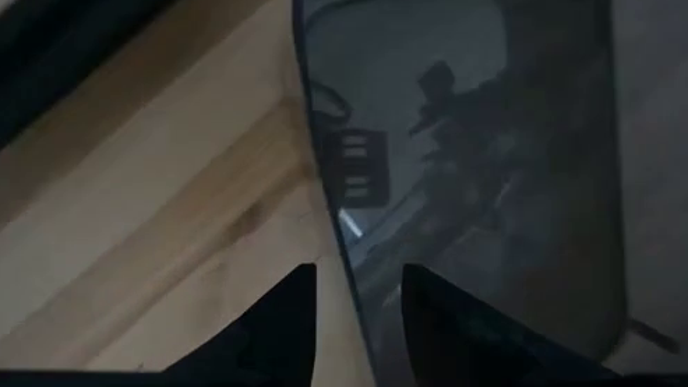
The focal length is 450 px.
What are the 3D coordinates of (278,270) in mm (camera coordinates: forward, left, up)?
(153, 23, -26)

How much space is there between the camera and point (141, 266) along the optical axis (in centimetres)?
14.0

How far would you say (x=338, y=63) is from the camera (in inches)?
5.61

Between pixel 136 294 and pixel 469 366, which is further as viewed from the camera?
pixel 136 294

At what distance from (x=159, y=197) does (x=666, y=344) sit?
23.0 centimetres

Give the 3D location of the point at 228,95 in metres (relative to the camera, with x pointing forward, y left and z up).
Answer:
(0.136, 0.035, 0.029)

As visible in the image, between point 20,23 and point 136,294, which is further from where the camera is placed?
point 136,294

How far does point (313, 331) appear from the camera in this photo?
0.091 metres

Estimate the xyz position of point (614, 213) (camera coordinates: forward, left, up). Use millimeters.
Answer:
(185, -109, -8)

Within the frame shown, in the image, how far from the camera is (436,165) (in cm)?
15.9

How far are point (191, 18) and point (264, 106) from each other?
32 mm

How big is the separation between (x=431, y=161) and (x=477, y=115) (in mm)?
23

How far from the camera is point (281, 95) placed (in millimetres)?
140

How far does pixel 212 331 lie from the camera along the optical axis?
0.152 metres

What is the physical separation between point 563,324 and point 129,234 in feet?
0.571

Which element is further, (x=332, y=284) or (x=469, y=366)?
(x=332, y=284)

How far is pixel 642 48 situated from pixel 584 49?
25mm

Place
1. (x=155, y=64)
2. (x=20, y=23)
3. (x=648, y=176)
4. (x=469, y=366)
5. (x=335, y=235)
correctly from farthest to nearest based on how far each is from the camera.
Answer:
(x=648, y=176)
(x=335, y=235)
(x=155, y=64)
(x=20, y=23)
(x=469, y=366)

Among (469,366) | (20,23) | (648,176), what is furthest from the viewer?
(648,176)

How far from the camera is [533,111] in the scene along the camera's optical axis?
165 mm

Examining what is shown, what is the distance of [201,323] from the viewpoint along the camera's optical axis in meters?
0.150

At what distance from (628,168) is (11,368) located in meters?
0.232

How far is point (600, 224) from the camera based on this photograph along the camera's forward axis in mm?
185
